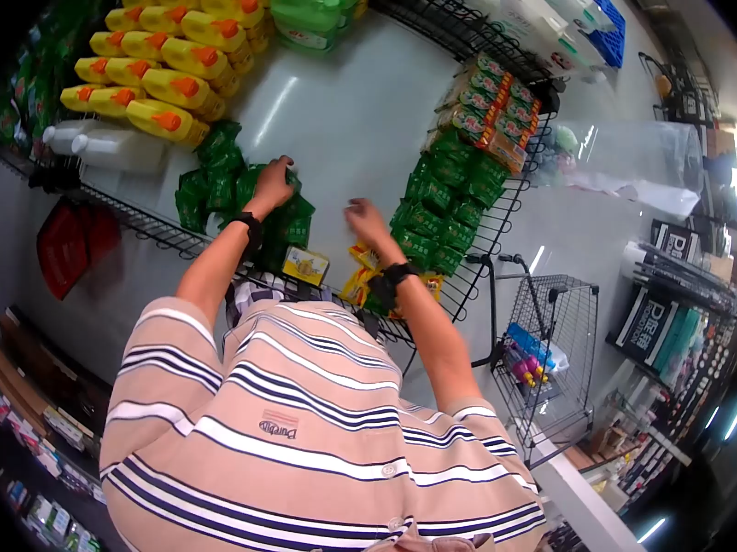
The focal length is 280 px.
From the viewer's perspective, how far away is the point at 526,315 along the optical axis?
3.824 feet

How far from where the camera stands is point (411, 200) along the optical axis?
655 millimetres

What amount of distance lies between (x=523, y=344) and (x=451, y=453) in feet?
3.476

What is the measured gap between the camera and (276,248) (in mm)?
631

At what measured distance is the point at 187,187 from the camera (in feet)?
1.729

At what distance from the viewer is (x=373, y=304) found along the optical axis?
775 mm

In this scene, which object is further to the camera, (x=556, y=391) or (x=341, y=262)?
(x=556, y=391)

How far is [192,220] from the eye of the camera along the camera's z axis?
21.88 inches

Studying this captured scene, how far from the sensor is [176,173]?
0.523m

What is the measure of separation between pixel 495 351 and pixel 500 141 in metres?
1.035

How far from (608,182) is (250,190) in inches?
48.23

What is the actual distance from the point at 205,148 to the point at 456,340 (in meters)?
0.636

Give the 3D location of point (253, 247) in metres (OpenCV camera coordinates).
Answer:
(-0.277, -0.070, 0.644)

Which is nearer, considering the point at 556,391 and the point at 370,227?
the point at 370,227

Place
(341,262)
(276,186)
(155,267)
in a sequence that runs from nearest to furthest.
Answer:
(276,186) < (341,262) < (155,267)

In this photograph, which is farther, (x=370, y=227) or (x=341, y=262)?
(x=341, y=262)

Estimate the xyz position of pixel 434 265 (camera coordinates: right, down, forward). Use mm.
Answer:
(165, -28, 698)

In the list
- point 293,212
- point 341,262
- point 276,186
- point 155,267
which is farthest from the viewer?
point 155,267

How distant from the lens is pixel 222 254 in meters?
0.347

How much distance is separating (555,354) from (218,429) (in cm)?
164.4

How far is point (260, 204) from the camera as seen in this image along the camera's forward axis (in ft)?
1.533

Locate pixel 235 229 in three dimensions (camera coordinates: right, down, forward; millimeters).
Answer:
(-203, -71, 393)

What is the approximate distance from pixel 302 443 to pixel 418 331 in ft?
0.970
